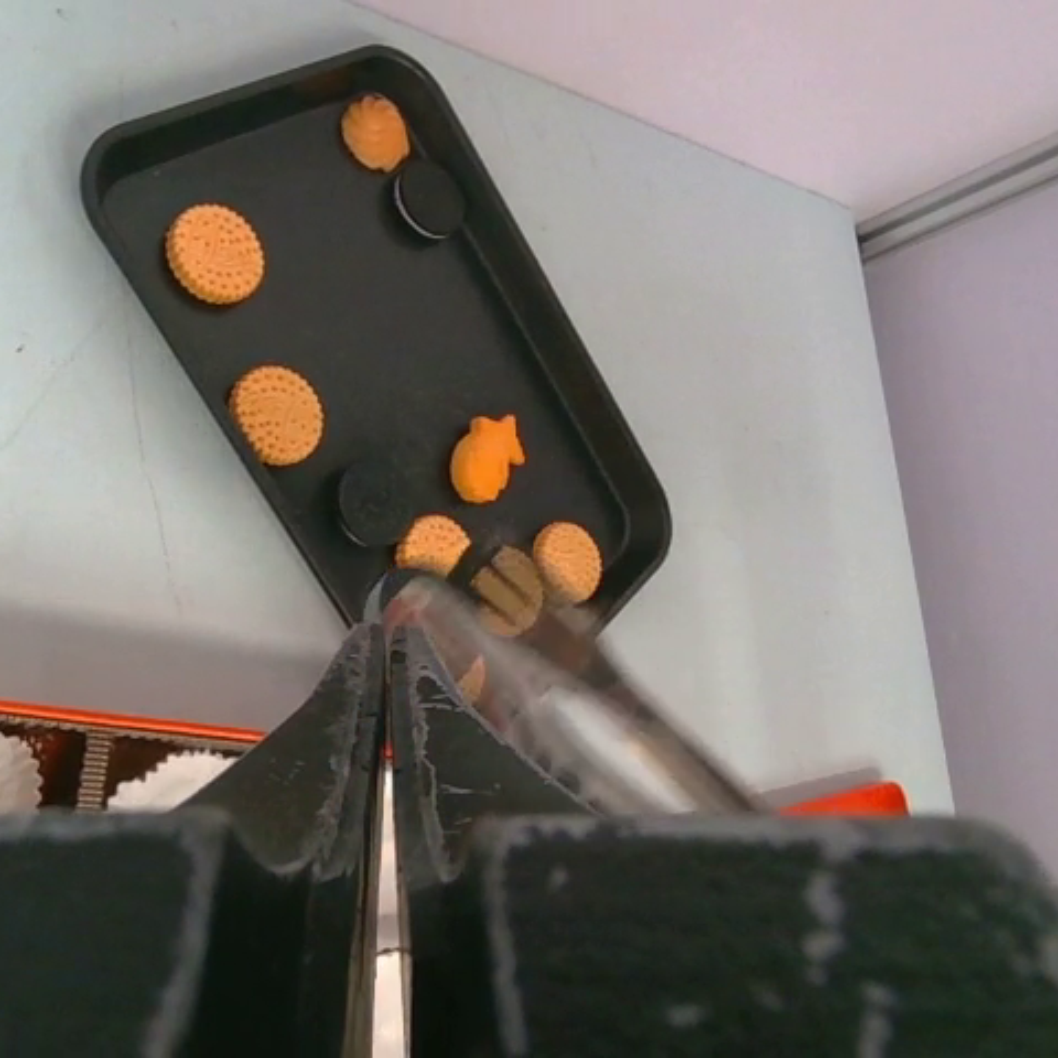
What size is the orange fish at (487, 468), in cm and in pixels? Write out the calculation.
Physical span ≈ 4.7 cm
Opposite edges: (487, 417), (487, 501)
Span in pixels = 501 − 417 = 84 px
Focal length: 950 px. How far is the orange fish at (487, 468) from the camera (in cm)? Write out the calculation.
Distance = focal length × physical span ÷ span in pixels = 950 × 4.7 ÷ 84 = 53.2 cm
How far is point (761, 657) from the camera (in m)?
0.65
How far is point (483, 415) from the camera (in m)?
0.54
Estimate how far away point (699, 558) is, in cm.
63.1
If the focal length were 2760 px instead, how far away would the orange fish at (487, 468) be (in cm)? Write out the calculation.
Distance = focal length × physical span ÷ span in pixels = 2760 × 4.7 ÷ 84 = 154.4 cm
